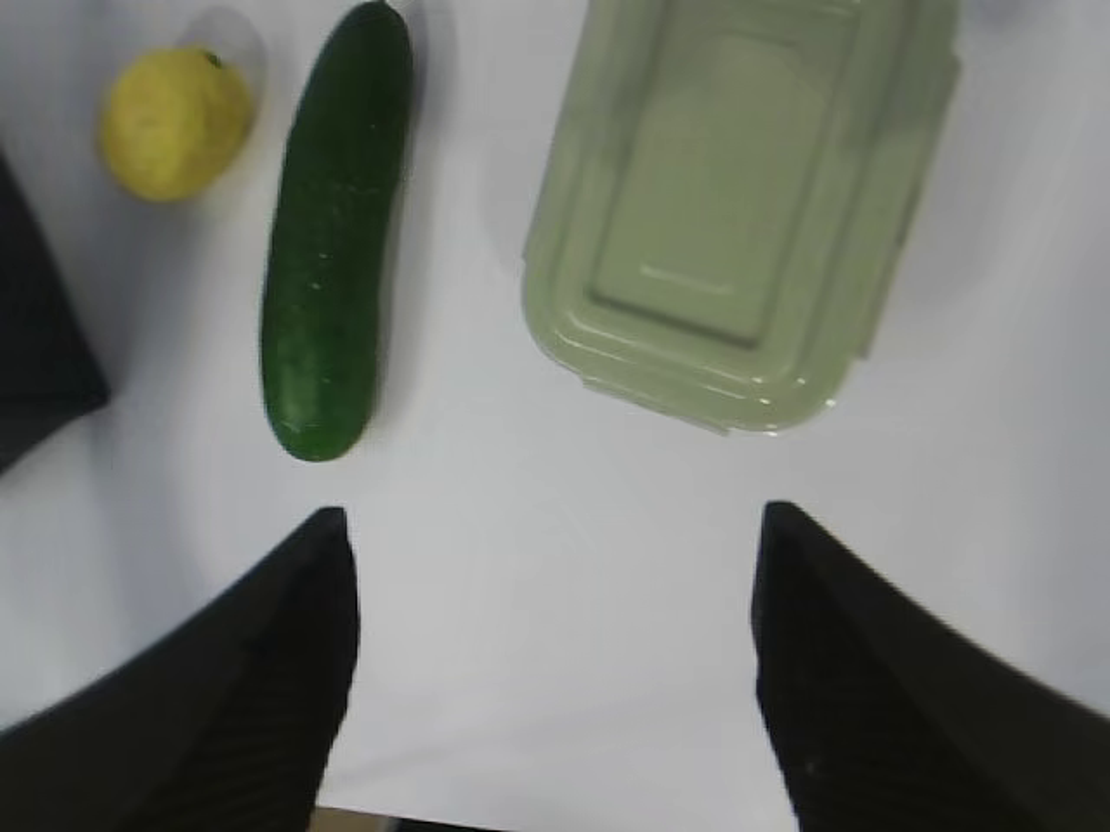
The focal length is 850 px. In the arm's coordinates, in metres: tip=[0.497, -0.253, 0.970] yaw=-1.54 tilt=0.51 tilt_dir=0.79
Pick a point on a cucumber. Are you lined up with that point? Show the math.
Cucumber: at (349, 137)
Going straight down, the gripper lands at: (735, 420)
Gap right in the image ≈ -0.136 m
Gap up in the image ≈ 0.103 m
Image right, in the arm's axes = (cos(yaw), sin(yaw)) = (cos(-1.54), sin(-1.54)) = (0.031, -1.000)
Image up, in the arm's axes = (-sin(yaw), cos(yaw)) = (1.000, 0.031)
Move = gap right · image right + gap up · image up = -0.136 · (0.031, -1.000) + 0.103 · (1.000, 0.031) = (0.099, 0.139) m
New position = tip + move = (0.497, -0.253) + (0.099, 0.139) = (0.596, -0.114) m
Length of the move = √(0.099² + 0.139²) = 0.171 m
Lined up (within 0.02 m)? 0.171 ≥ 0.02, so no
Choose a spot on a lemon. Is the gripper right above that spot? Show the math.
Lemon: at (179, 111)
Going straight down, the gripper lands at: (735, 420)
Gap right in the image ≈ -0.211 m
Gap up in the image ≈ 0.119 m
Image right, in the arm's axes = (cos(yaw), sin(yaw)) = (cos(-1.54), sin(-1.54)) = (0.031, -1.000)
Image up, in the arm's axes = (-sin(yaw), cos(yaw)) = (1.000, 0.031)
Move = gap right · image right + gap up · image up = -0.211 · (0.031, -1.000) + 0.119 · (1.000, 0.031) = (0.112, 0.215) m
New position = tip + move = (0.497, -0.253) + (0.112, 0.215) = (0.609, -0.038) m
Length of the move = √(0.112² + 0.215²) = 0.242 m
Lined up (within 0.02 m)? 0.242 ≥ 0.02, so no
